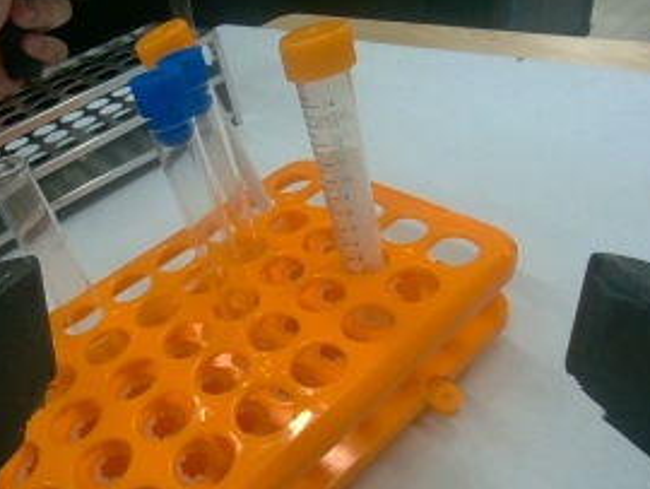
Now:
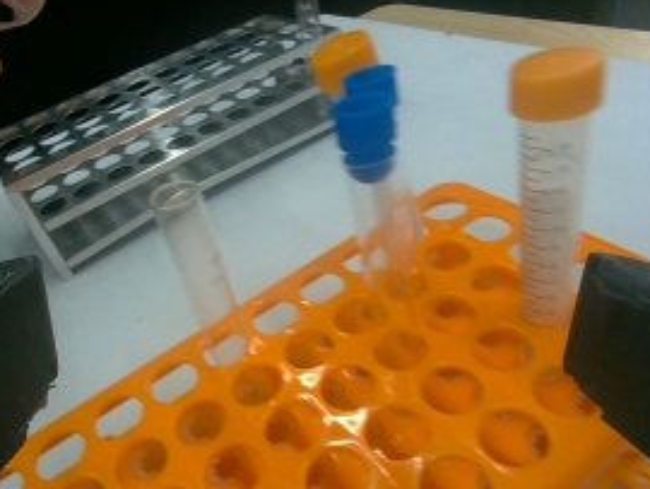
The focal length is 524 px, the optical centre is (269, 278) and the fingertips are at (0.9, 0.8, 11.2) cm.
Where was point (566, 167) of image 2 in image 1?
[336, 122]
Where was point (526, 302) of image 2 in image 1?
[341, 251]
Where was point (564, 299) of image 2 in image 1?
[366, 245]
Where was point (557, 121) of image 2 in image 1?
[317, 80]
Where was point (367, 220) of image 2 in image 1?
[176, 181]
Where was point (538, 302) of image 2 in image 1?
[347, 249]
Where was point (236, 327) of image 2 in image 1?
[95, 302]
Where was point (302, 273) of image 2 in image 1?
[159, 249]
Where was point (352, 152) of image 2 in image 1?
[153, 118]
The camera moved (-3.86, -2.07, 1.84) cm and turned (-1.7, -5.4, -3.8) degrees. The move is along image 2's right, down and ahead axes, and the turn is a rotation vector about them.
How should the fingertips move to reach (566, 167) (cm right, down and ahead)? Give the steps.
Match in image 1: (336, 122)
Lens distortion: small
Corrected for the turn = (336, 122) rotated by (1.7, 5.4, 3.8) degrees = (399, 109)
Parallax in x = 399 - 566 = -167 px
Pixels from centre = 399 - 269 = 130 px
Depth = (focal length × move right - pixels from centre × move ahead) / parallax = (524 × (-3.86) - 130 × 1.84) / (-167) = (-2022.64 - 239.2) / (-167) = -2261.84 / (-167) = 13.5 cm
Right of the camera = (x - centre x) × depth / focal length = (566 - 269) × 13.5 / 524 = 7.7 cm
Down from the camera = (y - centre y) × depth / focal length = (167 - 278) × 13.5 / 524 = -2.9 cm
Offset = (right, down, depth) - fingertips = (7.7, -2.9, 13.5) - (0.9, 0.8, 11.2) = (6.8, -3.7, 2.3) cm
Between the fingers? no
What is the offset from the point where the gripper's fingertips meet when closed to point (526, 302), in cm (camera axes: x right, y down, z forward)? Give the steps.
Match in image 1: (341, 251)
Lens distortion: small
Corrected for the turn = (341, 251) rotated by (1.7, 5.4, 3.8) degrees = (394, 241)
Parallax in x = 394 - 526 = -132 px
Pixels from centre = 394 - 269 = 125 px
Depth = (focal length × move right - pixels from centre × move ahead) / parallax = (524 × (-3.86) - 125 × 1.84) / (-132) = (-2022.64 - 230) / (-132) = -2252.64 / (-132) = 17.1 cm
Right of the camera = (x - centre x) × depth / focal length = (526 - 269) × 17.1 / 524 = 8.4 cm
Down from the camera = (y - centre y) × depth / focal length = (302 - 278) × 17.1 / 524 = 0.8 cm
Offset = (right, down, depth) - fingertips = (8.4, 0.8, 17.1) - (0.9, 0.8, 11.2) = (7.5, 0.0, 5.9) cm
Between the fingers? no
